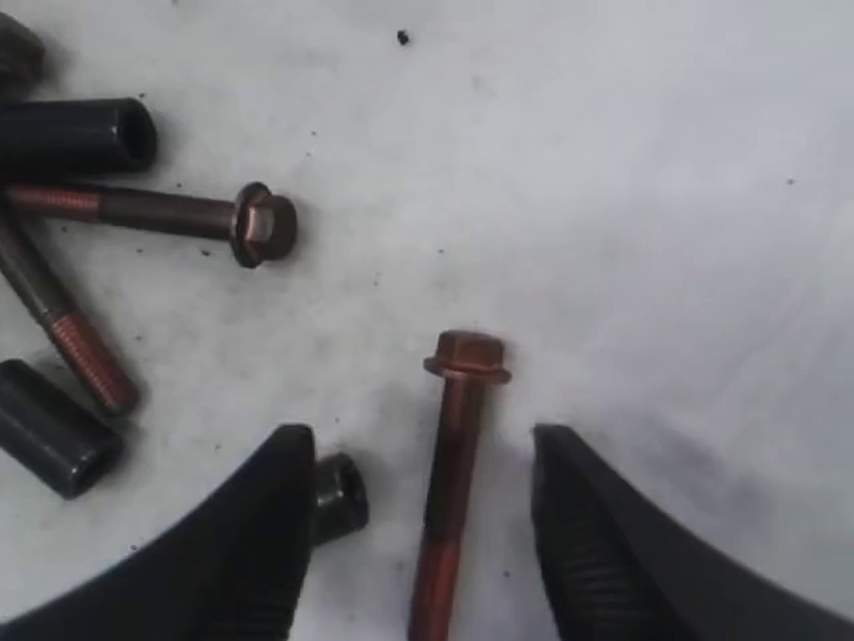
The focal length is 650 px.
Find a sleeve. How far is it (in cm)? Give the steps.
Position in the image: (336, 496)
Edges: (340, 453), (340, 537)
Size in pixels = 537 - 453 = 84 px
Actual size ≈ 1.9 cm
Distance from the camera = focal length × actual size / size in pixels = 650 × 1.9 / 84 = 14.7 cm
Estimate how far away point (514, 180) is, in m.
0.165
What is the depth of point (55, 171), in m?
0.167
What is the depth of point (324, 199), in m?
0.170
